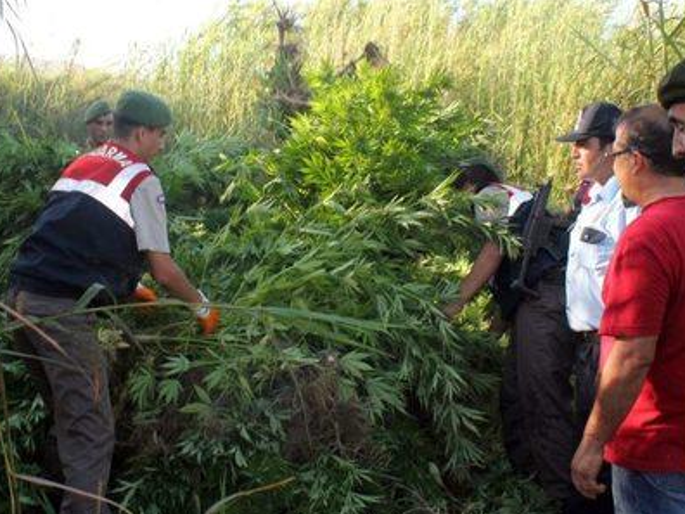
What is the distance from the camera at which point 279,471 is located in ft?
15.8

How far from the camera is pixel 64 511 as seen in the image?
489 centimetres

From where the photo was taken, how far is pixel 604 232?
16.0ft

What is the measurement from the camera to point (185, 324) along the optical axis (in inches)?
203

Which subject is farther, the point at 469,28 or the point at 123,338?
the point at 469,28

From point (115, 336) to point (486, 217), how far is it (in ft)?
5.91

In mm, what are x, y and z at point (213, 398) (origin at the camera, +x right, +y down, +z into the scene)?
(-514, 566, 5083)

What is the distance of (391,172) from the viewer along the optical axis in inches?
239

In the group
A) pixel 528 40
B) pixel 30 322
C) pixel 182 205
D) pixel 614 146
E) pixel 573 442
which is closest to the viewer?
pixel 30 322

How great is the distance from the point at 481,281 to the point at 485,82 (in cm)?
330

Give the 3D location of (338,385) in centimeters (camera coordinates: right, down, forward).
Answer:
(-2, 49, 493)

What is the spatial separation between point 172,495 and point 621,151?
7.09 feet

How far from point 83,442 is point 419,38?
214 inches

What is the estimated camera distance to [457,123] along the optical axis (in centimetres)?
648

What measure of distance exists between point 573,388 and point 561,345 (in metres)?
0.20

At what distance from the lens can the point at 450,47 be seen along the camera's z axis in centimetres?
927

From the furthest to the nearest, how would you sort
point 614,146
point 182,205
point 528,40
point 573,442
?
1. point 528,40
2. point 182,205
3. point 573,442
4. point 614,146

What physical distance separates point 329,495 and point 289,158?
6.83 ft

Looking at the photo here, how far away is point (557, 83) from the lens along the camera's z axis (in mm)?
8139

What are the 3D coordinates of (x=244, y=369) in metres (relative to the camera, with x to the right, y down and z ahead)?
(-0.39, 0.45, 5.06)

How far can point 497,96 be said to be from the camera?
335 inches

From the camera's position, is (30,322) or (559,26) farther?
(559,26)
